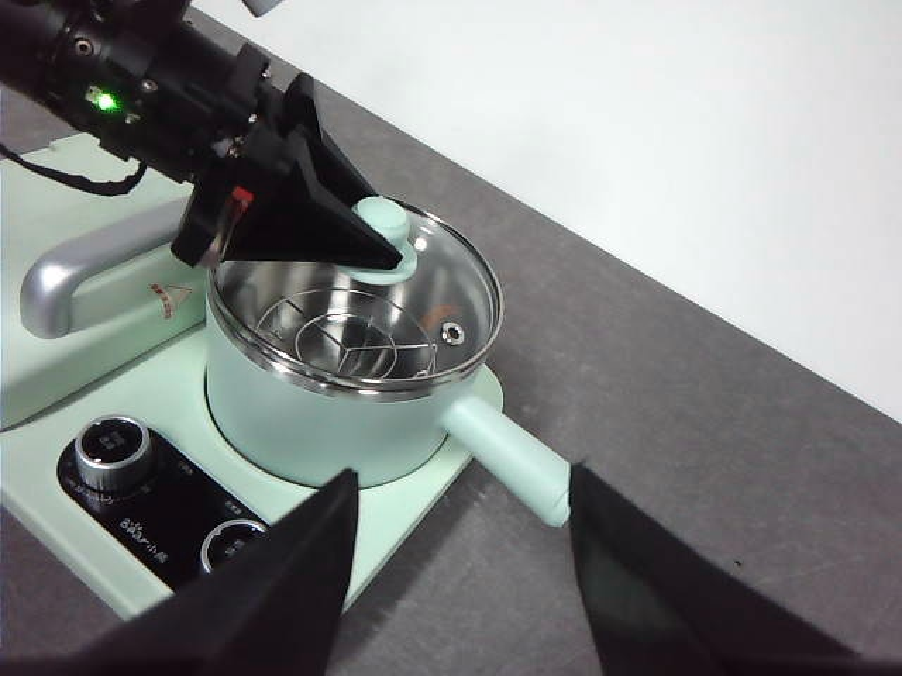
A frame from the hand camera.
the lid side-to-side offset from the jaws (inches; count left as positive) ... 3
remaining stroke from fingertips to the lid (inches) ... 10
